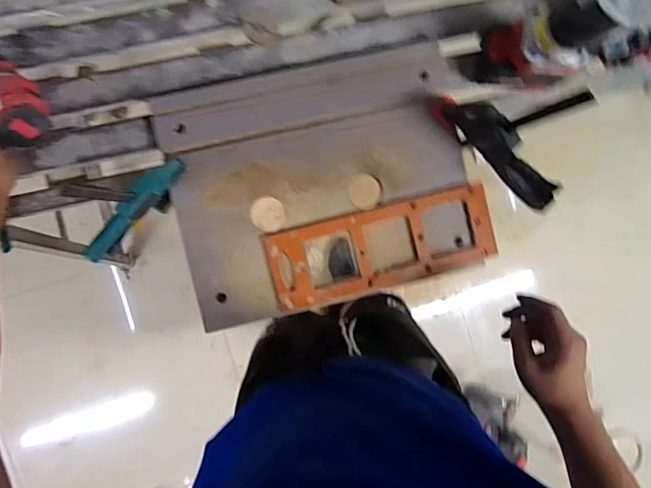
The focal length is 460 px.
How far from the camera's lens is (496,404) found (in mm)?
1407

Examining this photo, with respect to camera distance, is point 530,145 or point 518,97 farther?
point 530,145

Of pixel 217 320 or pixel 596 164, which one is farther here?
pixel 596 164

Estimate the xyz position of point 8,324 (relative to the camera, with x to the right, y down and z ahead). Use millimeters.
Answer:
(-921, 235, 1295)

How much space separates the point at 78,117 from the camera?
2.043 feet

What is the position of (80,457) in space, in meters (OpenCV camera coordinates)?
(-0.772, 0.672, 1.411)

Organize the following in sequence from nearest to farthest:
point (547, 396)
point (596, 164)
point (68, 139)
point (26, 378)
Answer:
point (547, 396) → point (68, 139) → point (26, 378) → point (596, 164)

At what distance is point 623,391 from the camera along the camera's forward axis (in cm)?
178.9

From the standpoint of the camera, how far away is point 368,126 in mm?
631

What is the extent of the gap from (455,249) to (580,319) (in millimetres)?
1425

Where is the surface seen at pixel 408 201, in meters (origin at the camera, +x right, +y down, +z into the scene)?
(0.117, -0.061, 0.652)

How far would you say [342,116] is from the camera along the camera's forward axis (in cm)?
62.7

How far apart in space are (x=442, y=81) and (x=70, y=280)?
123.3 centimetres

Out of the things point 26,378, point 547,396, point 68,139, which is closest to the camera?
point 547,396

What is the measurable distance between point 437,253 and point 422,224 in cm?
4.8

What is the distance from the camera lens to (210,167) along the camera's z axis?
62.0 cm

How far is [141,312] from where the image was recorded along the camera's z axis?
4.785 feet

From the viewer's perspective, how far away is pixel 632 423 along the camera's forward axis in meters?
1.823

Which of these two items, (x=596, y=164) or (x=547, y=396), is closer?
(x=547, y=396)

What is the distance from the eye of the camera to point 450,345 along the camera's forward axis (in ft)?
5.077

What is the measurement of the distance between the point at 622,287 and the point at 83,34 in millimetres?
1822

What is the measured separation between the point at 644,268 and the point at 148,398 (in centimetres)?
174.2

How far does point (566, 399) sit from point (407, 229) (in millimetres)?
278
